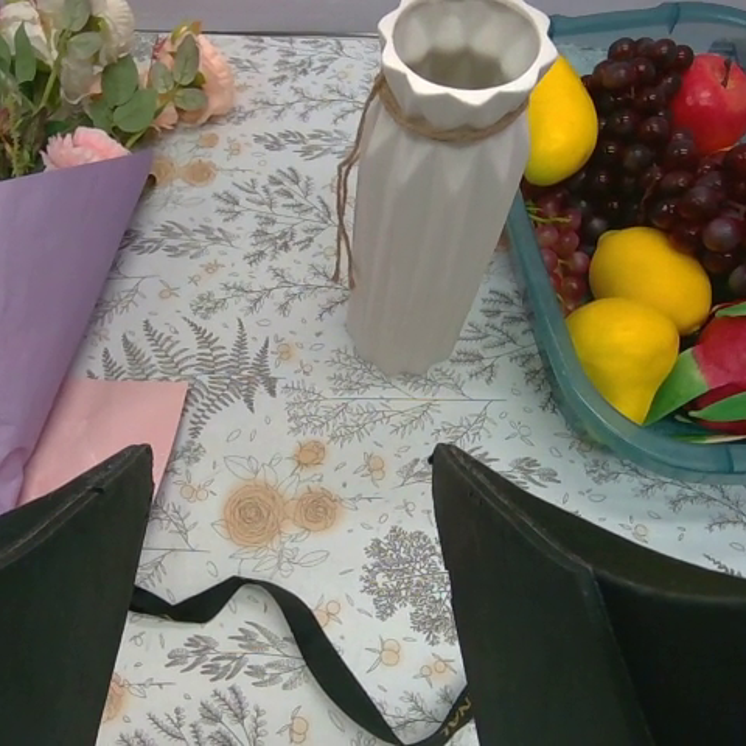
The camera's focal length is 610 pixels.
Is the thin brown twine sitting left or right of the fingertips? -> right
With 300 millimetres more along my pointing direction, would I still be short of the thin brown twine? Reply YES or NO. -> NO
